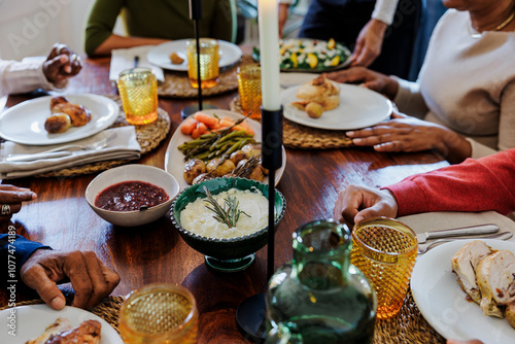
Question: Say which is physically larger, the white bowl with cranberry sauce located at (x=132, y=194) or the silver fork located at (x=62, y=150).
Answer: The silver fork.

